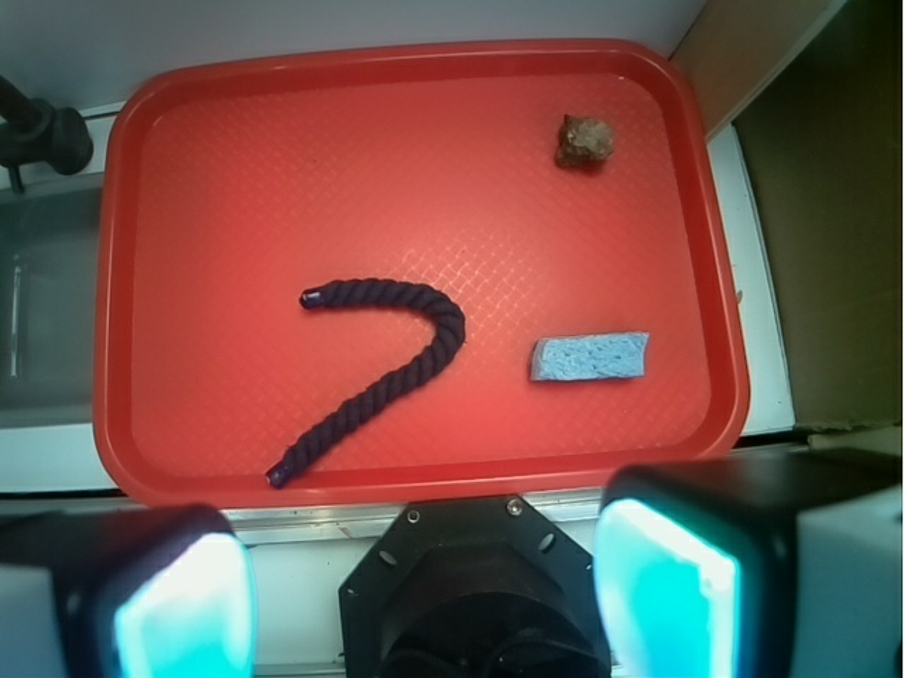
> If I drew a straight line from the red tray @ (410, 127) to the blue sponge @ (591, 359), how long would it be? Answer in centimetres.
19.6 cm
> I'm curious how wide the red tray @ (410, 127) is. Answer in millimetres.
408 mm
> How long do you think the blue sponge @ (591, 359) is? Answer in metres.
0.071 m
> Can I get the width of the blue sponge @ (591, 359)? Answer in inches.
1.1 in
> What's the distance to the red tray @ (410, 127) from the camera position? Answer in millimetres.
316 mm
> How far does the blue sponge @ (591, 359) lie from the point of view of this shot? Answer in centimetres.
28.4 cm
